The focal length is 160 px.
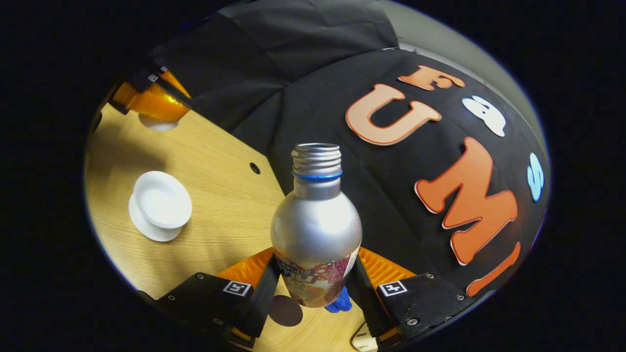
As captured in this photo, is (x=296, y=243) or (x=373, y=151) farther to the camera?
(x=373, y=151)

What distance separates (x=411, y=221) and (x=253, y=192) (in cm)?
45.7

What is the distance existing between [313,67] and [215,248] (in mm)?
925

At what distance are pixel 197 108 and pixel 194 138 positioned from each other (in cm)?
40.9

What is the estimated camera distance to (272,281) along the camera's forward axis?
0.302 feet

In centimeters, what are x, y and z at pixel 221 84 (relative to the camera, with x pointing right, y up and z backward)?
(-45.3, 53.1, -52.1)

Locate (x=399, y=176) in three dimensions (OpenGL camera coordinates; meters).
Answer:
(0.230, 0.011, -0.380)

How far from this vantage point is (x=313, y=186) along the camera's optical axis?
0.281 feet

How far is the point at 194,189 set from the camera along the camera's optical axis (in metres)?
0.27

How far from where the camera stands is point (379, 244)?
36.4 centimetres

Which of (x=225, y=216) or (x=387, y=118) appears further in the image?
(x=387, y=118)

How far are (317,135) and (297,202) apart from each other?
524 mm

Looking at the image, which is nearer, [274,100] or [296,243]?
[296,243]

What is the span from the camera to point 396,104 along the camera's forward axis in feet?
1.45

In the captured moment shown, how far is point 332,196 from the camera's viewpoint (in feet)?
0.30

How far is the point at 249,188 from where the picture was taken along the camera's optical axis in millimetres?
449

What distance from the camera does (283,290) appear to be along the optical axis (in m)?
0.23

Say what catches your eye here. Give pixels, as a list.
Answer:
- coaster [286, 310]
- lid [157, 122]
- silver water bottle [316, 225]
- teacup [162, 202]
